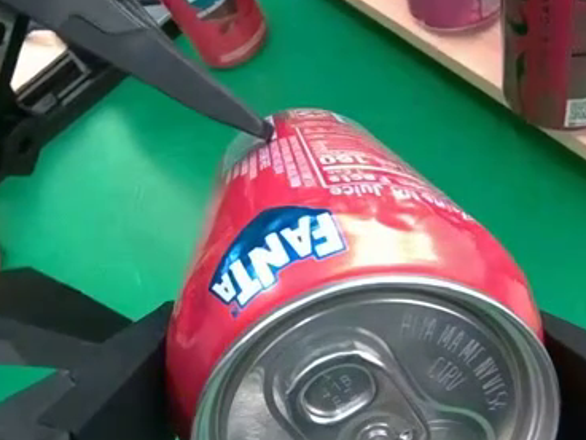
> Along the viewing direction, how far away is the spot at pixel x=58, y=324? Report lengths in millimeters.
The depth of the spot at pixel x=58, y=324 is 135 mm.
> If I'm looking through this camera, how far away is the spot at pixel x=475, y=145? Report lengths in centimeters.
The range from the camera to the spot at pixel x=475, y=145 is 32.1 cm.
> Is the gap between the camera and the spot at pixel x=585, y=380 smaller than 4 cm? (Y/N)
N.
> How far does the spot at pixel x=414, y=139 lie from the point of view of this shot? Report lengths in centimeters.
Along the camera's viewing axis, the spot at pixel x=414, y=139 is 33.9 cm out.
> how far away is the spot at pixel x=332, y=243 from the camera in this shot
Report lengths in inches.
The range from the camera to the spot at pixel x=332, y=243 is 2.7 in.
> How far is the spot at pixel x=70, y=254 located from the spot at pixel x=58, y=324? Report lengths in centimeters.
The spot at pixel x=58, y=324 lies at a distance from the spot at pixel x=70, y=254 of about 28.6 cm.
